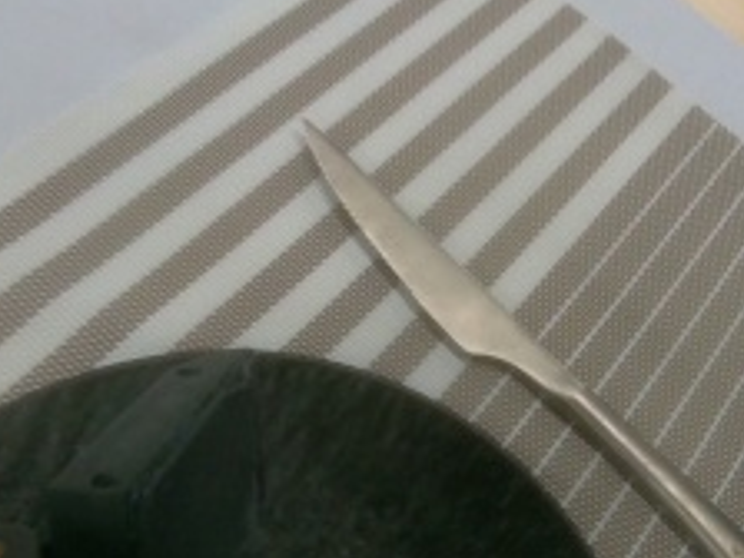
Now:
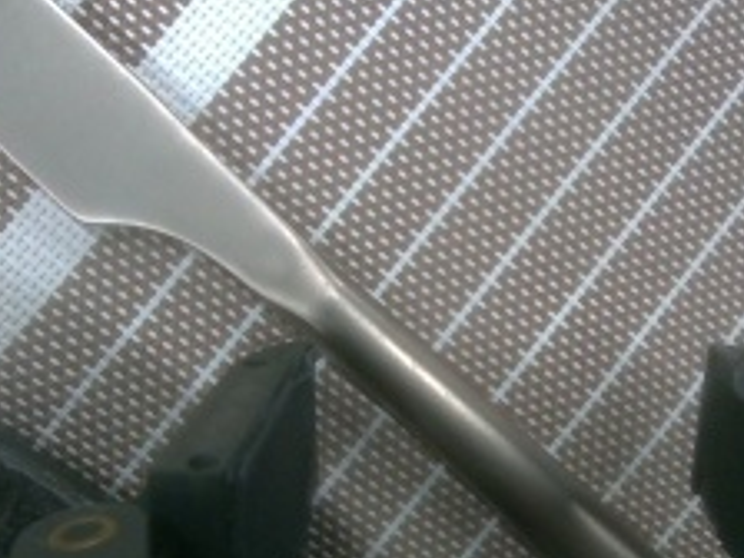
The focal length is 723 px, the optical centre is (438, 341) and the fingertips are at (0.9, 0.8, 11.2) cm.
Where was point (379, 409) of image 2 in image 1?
[597, 453]
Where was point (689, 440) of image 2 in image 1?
out of view
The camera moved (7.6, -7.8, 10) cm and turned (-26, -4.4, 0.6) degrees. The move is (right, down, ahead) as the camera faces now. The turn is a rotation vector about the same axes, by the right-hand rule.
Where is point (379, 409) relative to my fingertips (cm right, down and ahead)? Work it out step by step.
Same point in image 1: (597, 453)
Lens distortion: small
Corrected for the turn = (597, 453) rotated by (26, 4.4, -0.6) degrees = (663, 114)
Shift in y = 114 - 409 = -295 px
Pixels from centre = 114 - 341 = -227 px
Depth = (focal length · move down - pixels from centre · move ahead) / shift = (723 · (-7.8) - (-227) · 10) / (-295) = (-5639.4 - (-2270)) / (-295) = -3369.4 / (-295) = 11.4 cm
Right of the camera = (x - centre x) · depth / focal length = (379 - 438) · 11.4 / 723 = -0.9 cm
Down from the camera = (y - centre y) · depth / focal length = (409 - 341) · 11.4 / 723 = 1.1 cm
From the fingertips = (right, down, depth) - fingertips = (-0.9, 1.1, 11.4) - (0.9, 0.8, 11.2) = (-1.8, 0.3, 0.2) cm
Would the fingertips close on that exact spot? yes
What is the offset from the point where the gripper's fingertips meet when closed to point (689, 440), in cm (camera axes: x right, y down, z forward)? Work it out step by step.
Same point in image 1: out of view, so can't triangulate
Estimated depth ≈ 12.1 cm
Right of the camera = (x - centre x) · depth / focal length = (689 - 438) · 12.1 / 723 = 4.2 cm
Down from the camera = (y - centre y) · depth / focal length = (440 - 341) · 12.1 / 723 = 1.7 cm
From the fingertips = (right, down, depth) - fingertips = (4.2, 1.7, 12.1) - (0.9, 0.8, 11.2) = (3.3, 0.9, 0.9) cm
Would the fingertips close on that exact spot? maybe
